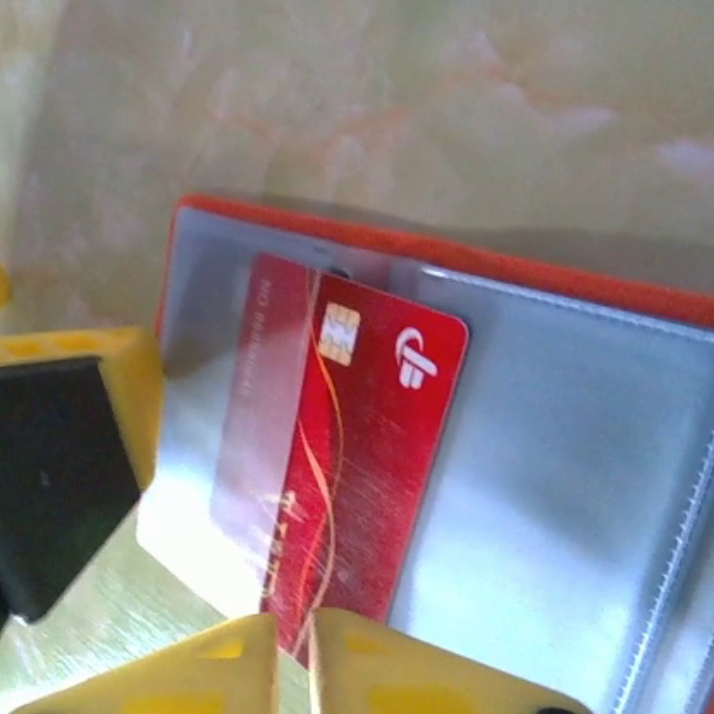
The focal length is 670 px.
I need to line up with the red credit card located at (x=355, y=449). How far sideways?
Right by 1.4 centimetres.
how far in front of the tool tip is the red credit card located at (x=355, y=449), along the approach
5.5 centimetres.
